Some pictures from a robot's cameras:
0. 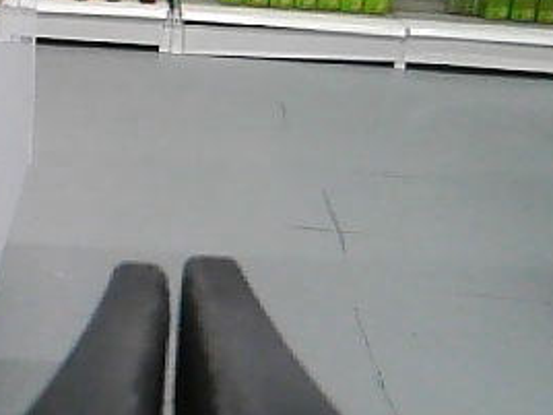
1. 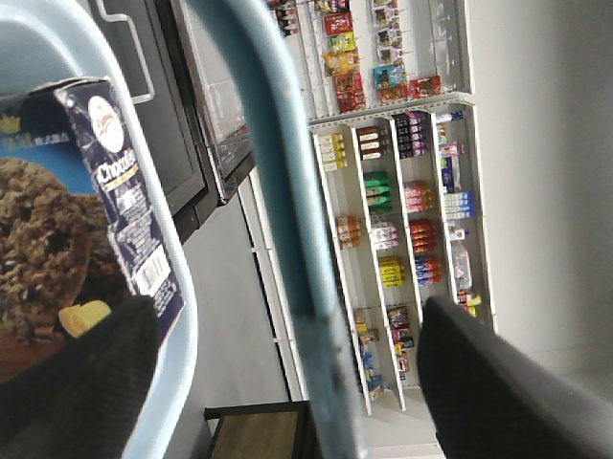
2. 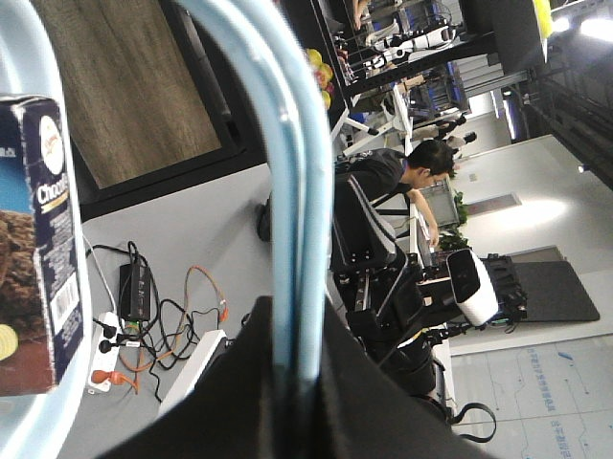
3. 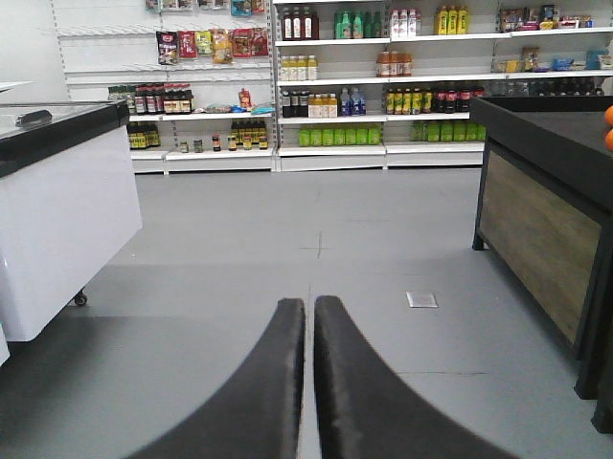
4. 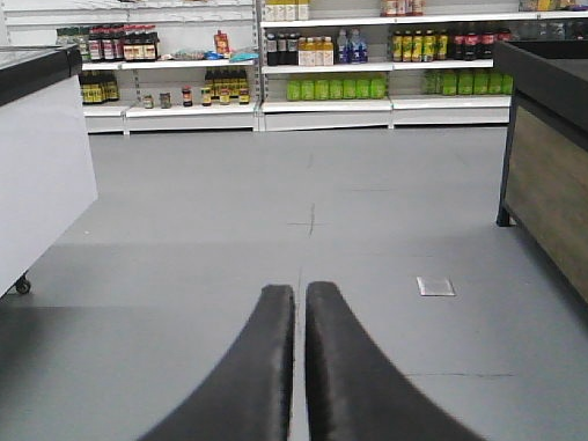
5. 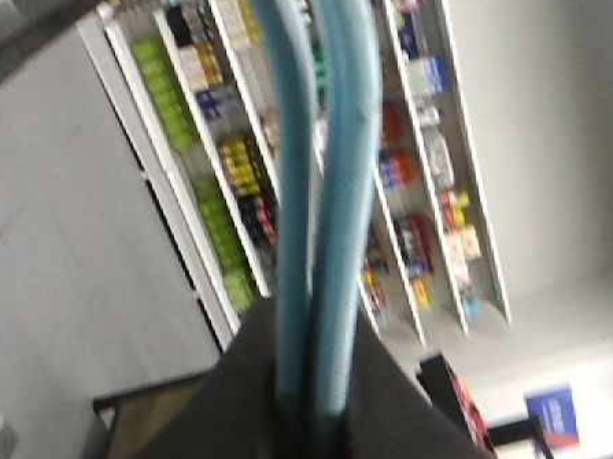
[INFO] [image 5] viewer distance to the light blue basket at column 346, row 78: 8 centimeters
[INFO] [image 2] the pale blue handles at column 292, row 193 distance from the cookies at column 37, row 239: 14 centimeters
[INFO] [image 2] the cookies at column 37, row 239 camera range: 18 centimeters
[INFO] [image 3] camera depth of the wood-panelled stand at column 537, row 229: 167 centimeters
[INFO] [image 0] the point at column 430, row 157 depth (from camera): 312 centimeters
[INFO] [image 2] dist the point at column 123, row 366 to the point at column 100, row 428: 18 centimeters
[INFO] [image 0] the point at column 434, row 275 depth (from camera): 240 centimeters
